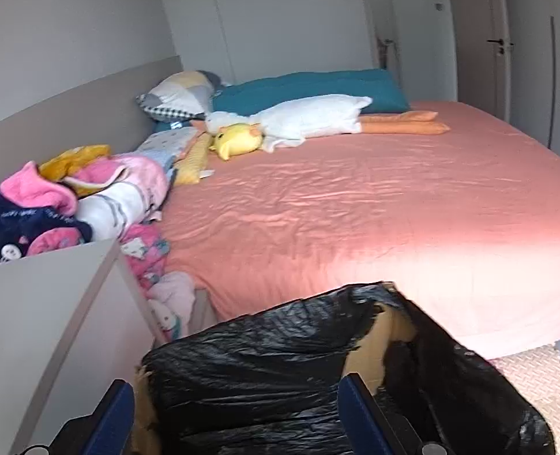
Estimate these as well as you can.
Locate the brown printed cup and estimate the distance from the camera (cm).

Brown printed cup not found

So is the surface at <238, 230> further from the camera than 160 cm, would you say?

No

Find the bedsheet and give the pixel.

<407, 215>

